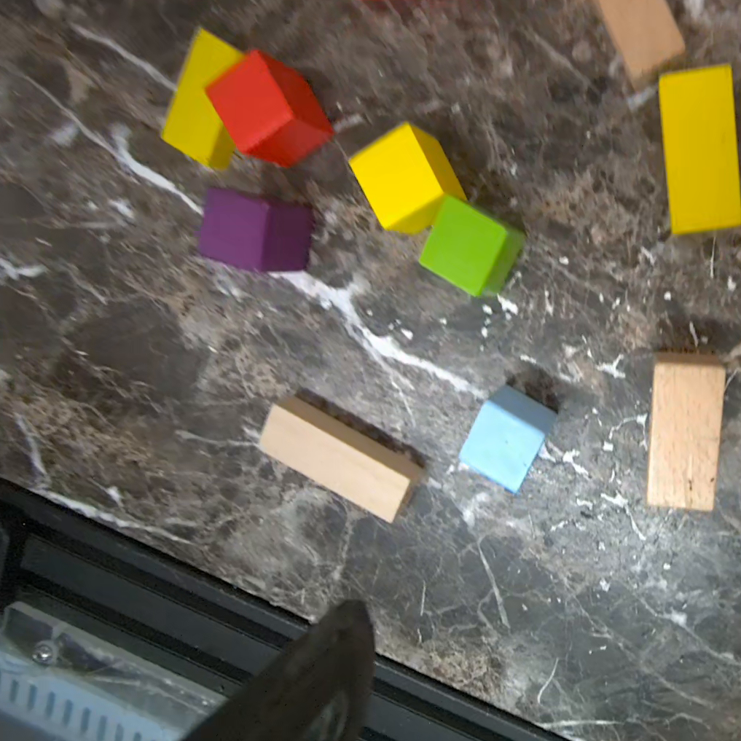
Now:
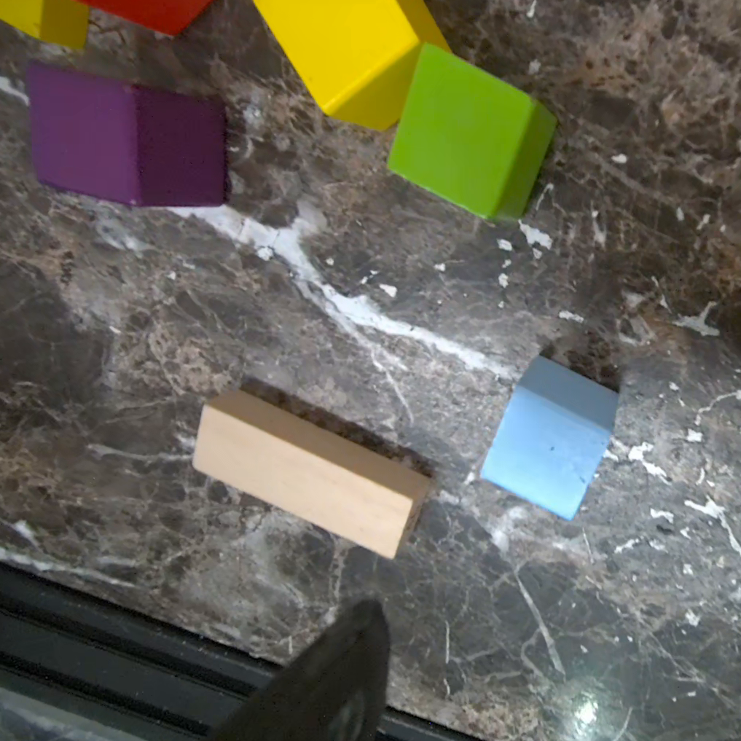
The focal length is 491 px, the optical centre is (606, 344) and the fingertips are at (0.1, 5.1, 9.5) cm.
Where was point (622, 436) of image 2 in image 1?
[558, 444]
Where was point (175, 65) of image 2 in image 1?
[284, 183]
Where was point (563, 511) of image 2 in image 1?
[514, 497]
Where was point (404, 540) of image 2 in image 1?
[399, 514]
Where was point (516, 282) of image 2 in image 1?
[492, 334]
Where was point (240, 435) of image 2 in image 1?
[294, 426]
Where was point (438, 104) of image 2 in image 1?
[451, 229]
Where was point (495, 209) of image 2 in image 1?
[481, 290]
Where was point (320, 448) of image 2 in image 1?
[348, 440]
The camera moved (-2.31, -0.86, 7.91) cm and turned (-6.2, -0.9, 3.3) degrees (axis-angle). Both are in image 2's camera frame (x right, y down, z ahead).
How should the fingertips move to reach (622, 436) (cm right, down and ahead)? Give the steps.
Match in image 1: (558, 444)
Lens distortion: small
With the camera's turn undone = (558, 444) rotated by (6.2, 0.9, -3.3) degrees = (571, 392)
Shift in x = 571 - 622 = -51 px
Pixels from centre = 571 - 606 = -35 px
Depth = (focal length * move right - pixels from centre * move ahead) / shift = (491 * (-2.31) - (-35) * 7.91) / (-51) = (-1134.21 - (-276.85)) / (-51) = -857.36 / (-51) = 16.8 cm
Right of the camera ≈ 0.6 cm
Down from the camera ≈ 2.9 cm
Offset = (right, down, depth) - fingertips = (0.6, 2.9, 16.8) - (0.1, 5.1, 9.5) = (0.5, -2.2, 7.3) cm
Is that point where the fingertips would close? no
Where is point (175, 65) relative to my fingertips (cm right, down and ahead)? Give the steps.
Match in image 1: (284, 183)
Lens distortion: small
With the camera's turn undone = (284, 183) rotated by (6.2, 0.9, -3.3) degrees = (272, 143)
Shift in x = 272 - 175 = 97 px
Pixels from centre = 272 - 606 = -334 px
Depth = (focal length * move right - pixels from centre * move ahead) / shift = (491 * (-2.31) - (-334) * 7.91) / 97 = (-1134.21 - (-2641.94)) / 97 = 1507.73 / 97 = 15.5 cm
Right of the camera ≈ -13.7 cm
Down from the camera ≈ -8.2 cm
Offset = (right, down, depth) - fingertips = (-13.7, -8.2, 15.5) - (0.1, 5.1, 9.5) = (-13.8, -13.3, 6.0) cm
Is that point where the fingertips would close? no
